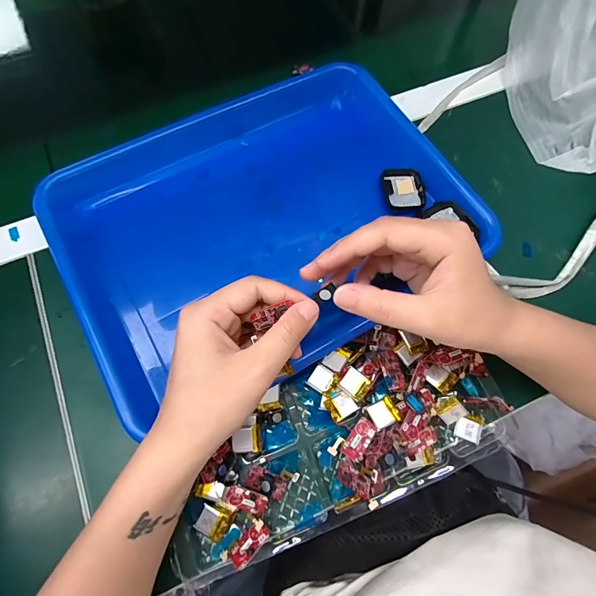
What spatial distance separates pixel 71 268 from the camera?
0.274m

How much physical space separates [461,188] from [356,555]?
354mm

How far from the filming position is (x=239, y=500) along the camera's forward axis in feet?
0.796

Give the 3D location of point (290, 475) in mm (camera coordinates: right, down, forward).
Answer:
(-5, 130, 263)

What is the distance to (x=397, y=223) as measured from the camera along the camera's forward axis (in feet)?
0.667

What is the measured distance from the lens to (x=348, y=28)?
1811 mm

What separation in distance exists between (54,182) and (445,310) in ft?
1.043

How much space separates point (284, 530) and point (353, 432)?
86mm

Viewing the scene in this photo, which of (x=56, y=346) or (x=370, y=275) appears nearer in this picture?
(x=370, y=275)

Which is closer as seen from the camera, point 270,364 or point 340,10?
point 270,364

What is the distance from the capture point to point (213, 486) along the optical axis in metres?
0.251

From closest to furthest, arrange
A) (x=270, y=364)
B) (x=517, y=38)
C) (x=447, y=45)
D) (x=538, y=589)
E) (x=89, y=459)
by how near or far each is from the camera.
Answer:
(x=270, y=364) < (x=538, y=589) < (x=89, y=459) < (x=517, y=38) < (x=447, y=45)

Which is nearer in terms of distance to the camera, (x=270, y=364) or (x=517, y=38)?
(x=270, y=364)

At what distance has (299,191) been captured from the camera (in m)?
0.332

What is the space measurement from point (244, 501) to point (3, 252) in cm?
30.6

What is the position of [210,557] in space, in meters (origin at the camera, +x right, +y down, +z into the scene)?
(-0.061, 0.180, 0.248)

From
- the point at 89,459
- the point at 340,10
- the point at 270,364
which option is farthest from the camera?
the point at 340,10

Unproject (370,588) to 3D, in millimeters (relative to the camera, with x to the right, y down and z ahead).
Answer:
(58, 233, 287)

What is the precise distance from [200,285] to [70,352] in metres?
0.126

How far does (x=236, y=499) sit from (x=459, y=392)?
0.188m

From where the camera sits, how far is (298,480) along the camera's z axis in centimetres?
26.7

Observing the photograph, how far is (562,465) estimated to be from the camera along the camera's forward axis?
0.657 metres

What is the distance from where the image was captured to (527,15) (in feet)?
1.259
